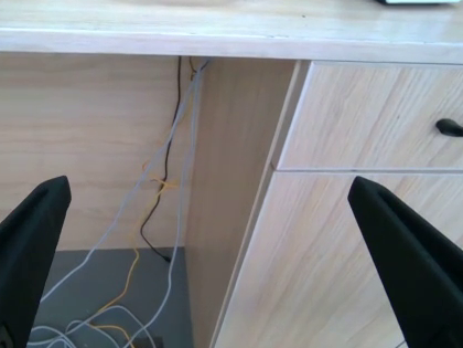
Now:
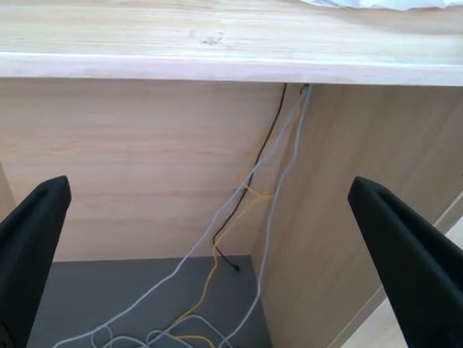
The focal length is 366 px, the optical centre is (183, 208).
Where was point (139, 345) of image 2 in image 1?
[57, 334]
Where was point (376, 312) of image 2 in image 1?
[233, 297]
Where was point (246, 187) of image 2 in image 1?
[161, 177]
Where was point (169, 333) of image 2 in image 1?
[89, 323]
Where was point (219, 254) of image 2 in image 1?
[148, 246]
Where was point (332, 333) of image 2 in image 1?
[215, 321]
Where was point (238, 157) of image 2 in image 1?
[148, 146]
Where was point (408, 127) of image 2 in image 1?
[240, 109]
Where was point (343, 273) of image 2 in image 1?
[218, 260]
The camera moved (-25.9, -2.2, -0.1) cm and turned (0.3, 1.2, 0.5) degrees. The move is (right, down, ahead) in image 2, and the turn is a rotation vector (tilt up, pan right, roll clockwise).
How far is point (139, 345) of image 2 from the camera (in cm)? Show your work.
In image 1: (57, 334)
Lens distortion: small
With the camera's turn undone = (57, 334) rotated by (-0.3, -1.2, -0.5) degrees = (49, 338)
Disparity in x = 49 - 139 = -90 px
Pixels from centre = 49 - 183 = -134 px
Depth = (focal length * move right - pixels from centre * move ahead) / disparity = (366 * (-25.9) - (-134) * (-0.1)) / (-90) = (-9479.4 - 13.4) / (-90) = -9492.8 / (-90) = 105.5 cm
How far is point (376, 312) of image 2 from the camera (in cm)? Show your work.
In image 1: (233, 297)
Lens distortion: small
With the camera's turn undone = (233, 297) rotated by (-0.3, -1.2, -0.5) degrees = (226, 298)
Disparity in x = 226 - 376 = -150 px
Pixels from centre = 226 - 183 = 43 px
Depth = (focal length * move right - pixels from centre * move ahead) / disparity = (366 * (-25.9) - 43 * (-0.1)) / (-150) = (-9479.4 - (-4.3)) / (-150) = -9475.1 / (-150) = 63.2 cm
